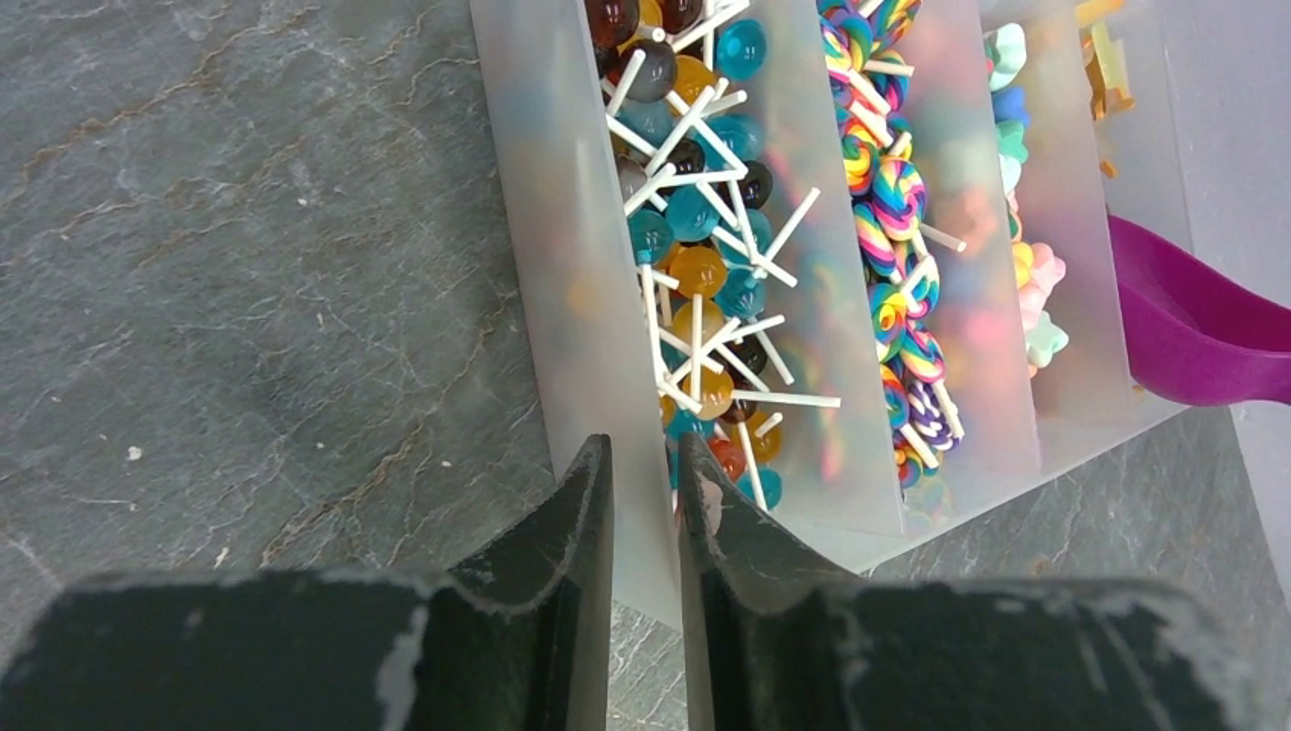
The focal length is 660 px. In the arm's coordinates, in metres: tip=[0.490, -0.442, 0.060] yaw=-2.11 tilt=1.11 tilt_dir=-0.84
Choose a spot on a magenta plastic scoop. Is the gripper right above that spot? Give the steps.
Magenta plastic scoop: pixel (1208, 334)
Spot straight below the gripper: (572, 452)
Offset right in the image ≈ 0.239 m
Offset up in the image ≈ 0.045 m
Image right, in the arm's axes = (cos(yaw), sin(yaw)) = (cos(-2.11), sin(-2.11)) = (-0.513, -0.858)
Image up, in the arm's axes = (-sin(yaw), cos(yaw)) = (0.858, -0.513)
Move = offset right × image right + offset up × image up = 0.239 × (-0.513, -0.858) + 0.045 × (0.858, -0.513) = (-0.084, -0.228) m
New position = tip + move = (0.490, -0.442) + (-0.084, -0.228) = (0.406, -0.670) m
Length of the move = √((-0.084)² + (-0.228)²) = 0.243 m
Lined up (within 0.02 m)? 0.243 ≥ 0.02, so no
